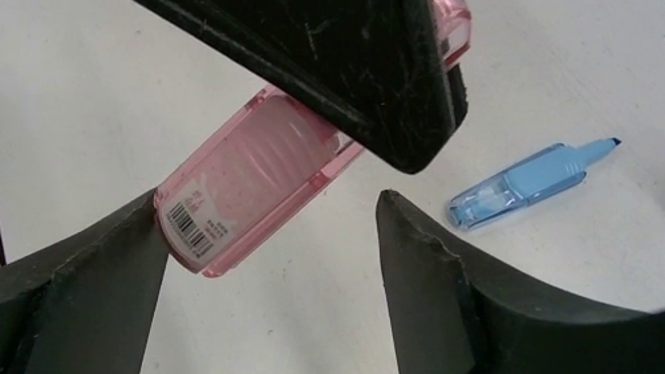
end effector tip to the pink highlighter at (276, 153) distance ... 0.043 m
